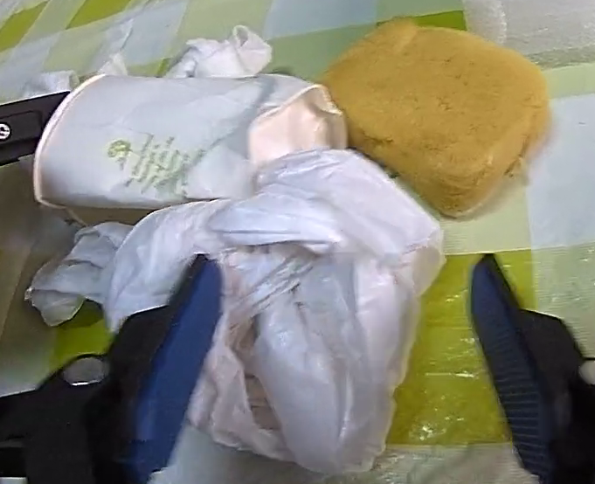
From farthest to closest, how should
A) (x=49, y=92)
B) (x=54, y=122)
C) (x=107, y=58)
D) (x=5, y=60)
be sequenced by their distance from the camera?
1. (x=5, y=60)
2. (x=107, y=58)
3. (x=49, y=92)
4. (x=54, y=122)

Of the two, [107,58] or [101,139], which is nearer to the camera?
[101,139]

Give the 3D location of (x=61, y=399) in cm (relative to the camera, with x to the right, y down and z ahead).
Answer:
(-3.7, 2.6, 7.7)

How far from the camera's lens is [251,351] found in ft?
0.382

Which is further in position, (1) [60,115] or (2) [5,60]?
(2) [5,60]

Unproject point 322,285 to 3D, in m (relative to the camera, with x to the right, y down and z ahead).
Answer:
(0.005, 0.009, 0.112)

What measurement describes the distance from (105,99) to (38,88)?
0.238ft

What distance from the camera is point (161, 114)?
14.6 cm

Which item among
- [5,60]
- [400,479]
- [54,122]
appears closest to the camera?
[400,479]

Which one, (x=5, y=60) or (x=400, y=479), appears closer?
(x=400, y=479)

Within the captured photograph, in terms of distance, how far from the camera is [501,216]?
15.7 centimetres

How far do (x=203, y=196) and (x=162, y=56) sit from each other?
167mm

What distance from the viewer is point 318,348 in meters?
0.111

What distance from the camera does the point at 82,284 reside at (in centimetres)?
16.2

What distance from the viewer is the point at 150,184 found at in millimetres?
138

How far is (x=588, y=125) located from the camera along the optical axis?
0.159 metres

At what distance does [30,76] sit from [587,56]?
325 mm

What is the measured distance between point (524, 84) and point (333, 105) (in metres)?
0.059

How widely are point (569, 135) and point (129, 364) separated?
0.149 meters

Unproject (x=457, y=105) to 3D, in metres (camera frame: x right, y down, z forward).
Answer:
(0.046, -0.038, 0.146)

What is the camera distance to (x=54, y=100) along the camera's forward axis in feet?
0.564

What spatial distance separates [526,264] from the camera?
14.7 centimetres

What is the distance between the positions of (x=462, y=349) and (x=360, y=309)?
0.051m
